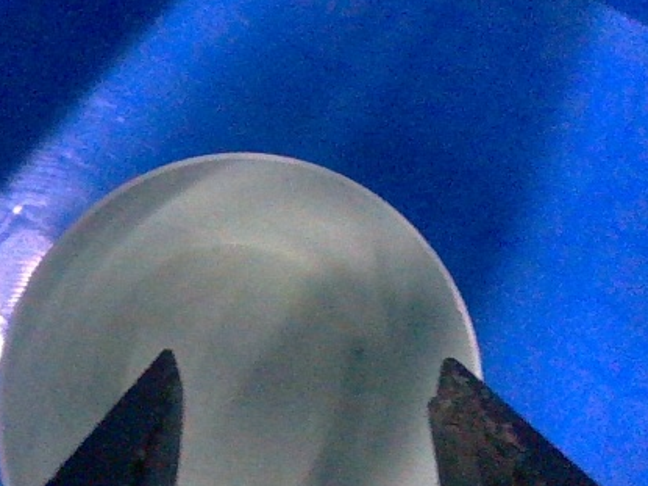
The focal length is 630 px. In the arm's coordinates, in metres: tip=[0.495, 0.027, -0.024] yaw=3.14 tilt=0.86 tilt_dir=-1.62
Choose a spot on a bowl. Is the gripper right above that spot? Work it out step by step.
Bowl: pixel (225, 360)
Going straight down, the gripper lands at: (267, 408)
Error right in the picture ≈ -0.013 m
Error up in the picture ≈ 0.014 m
Picture right, in the arm's axes = (cos(yaw), sin(yaw)) = (cos(3.14), sin(3.14)) = (-1.000, 0.002)
Picture up, in the arm's axes = (-sin(yaw), cos(yaw)) = (-0.002, -1.000)
Move = error right · picture right + error up · picture up = -0.013 · (-1.000, 0.002) + 0.014 · (-0.002, -1.000) = (0.013, -0.014) m
Goal = tip + move = (0.495, 0.027) + (0.013, -0.014) = (0.508, 0.013) m
Distance to move = √(0.013² + (-0.014)²) = 0.019 m
Lined up (within 0.02 m)? 0.019 < 0.02, so yes
